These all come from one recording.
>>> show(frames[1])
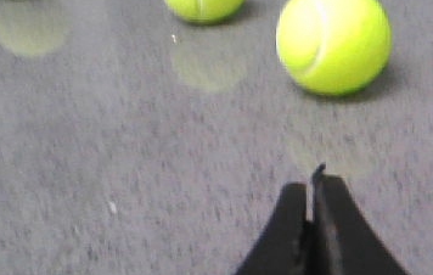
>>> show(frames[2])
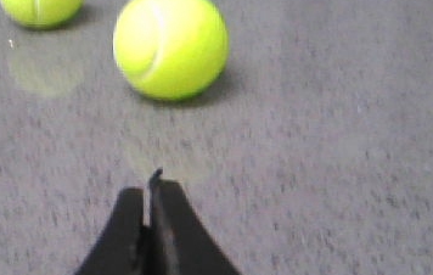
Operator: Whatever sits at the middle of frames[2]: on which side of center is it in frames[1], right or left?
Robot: right
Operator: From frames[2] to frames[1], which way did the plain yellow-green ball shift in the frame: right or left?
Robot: right
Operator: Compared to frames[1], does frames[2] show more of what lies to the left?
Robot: no
